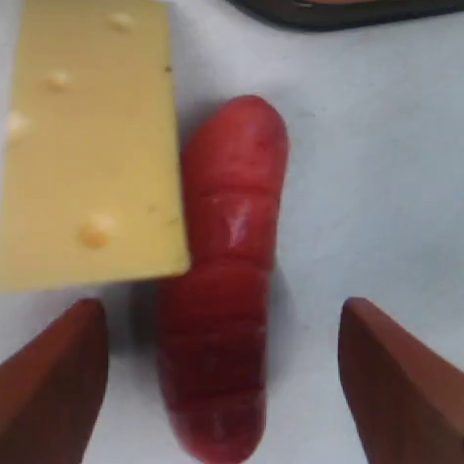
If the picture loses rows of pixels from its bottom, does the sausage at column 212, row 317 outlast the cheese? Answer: no
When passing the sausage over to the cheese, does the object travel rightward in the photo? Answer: no
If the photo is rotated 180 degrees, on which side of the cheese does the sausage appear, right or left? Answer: left
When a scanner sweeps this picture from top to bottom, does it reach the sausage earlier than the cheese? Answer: no
